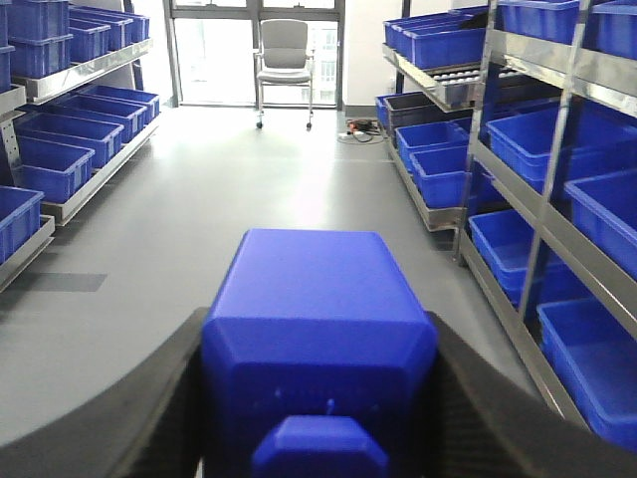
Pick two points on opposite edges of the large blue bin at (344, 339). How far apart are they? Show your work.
True size ≈ 4.5 cm
Edges: (202, 348), (436, 334)
Apparent size = √((436 - 202)² + (348 - 334)²) = 234 px
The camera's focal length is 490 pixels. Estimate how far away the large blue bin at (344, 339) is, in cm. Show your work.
Depth = focal length × true size / apparent size = 490 × 4.5 / 234 = 9.4 cm
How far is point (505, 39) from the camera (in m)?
1.677
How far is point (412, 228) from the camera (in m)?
2.524
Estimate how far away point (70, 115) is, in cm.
300.3
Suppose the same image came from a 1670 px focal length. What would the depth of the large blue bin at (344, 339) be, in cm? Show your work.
Depth = focal length × true size / apparent size = 1670 × 4.5 / 234 = 32.1 cm
